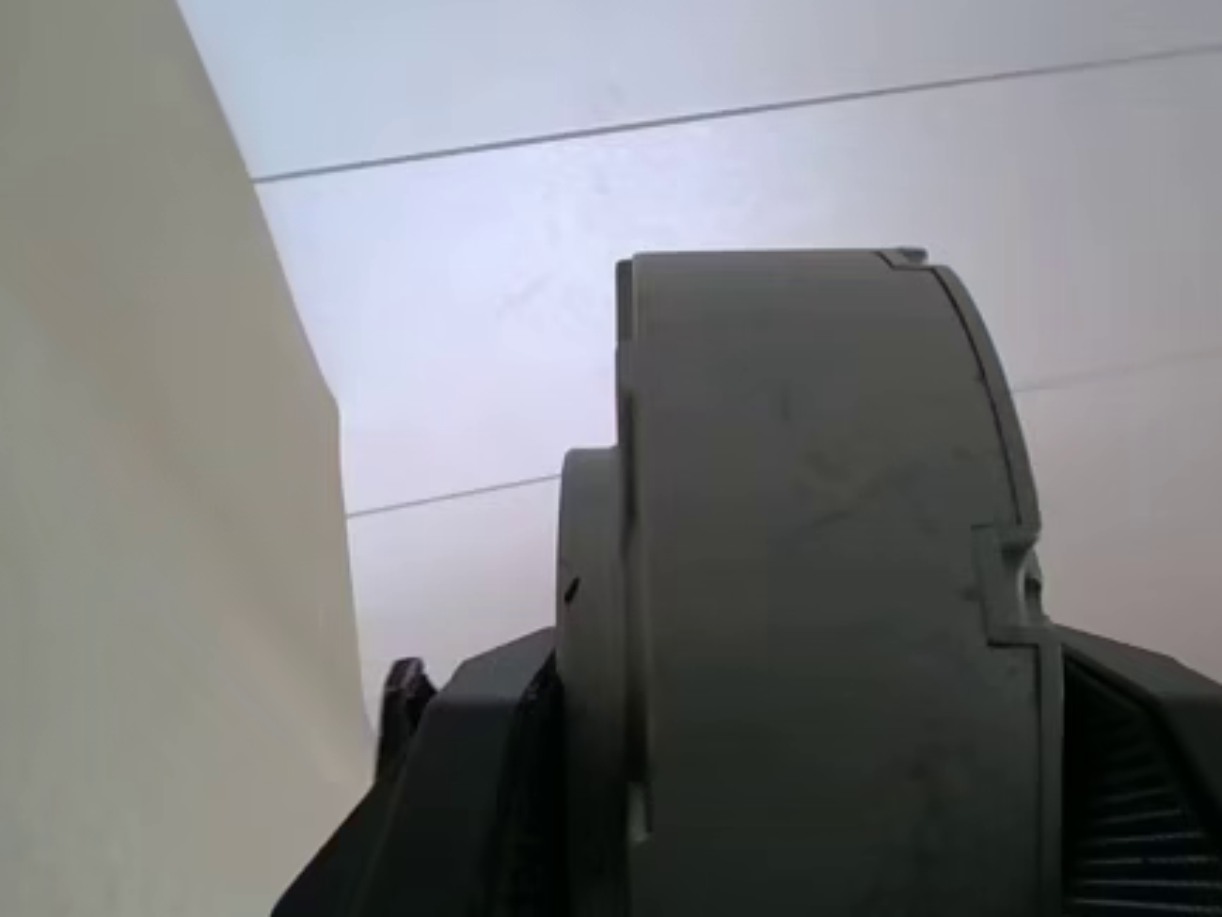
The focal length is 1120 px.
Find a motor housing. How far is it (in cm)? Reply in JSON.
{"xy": [819, 726], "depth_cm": 7.8}
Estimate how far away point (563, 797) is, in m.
0.086
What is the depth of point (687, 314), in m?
0.096
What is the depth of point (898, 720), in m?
0.079
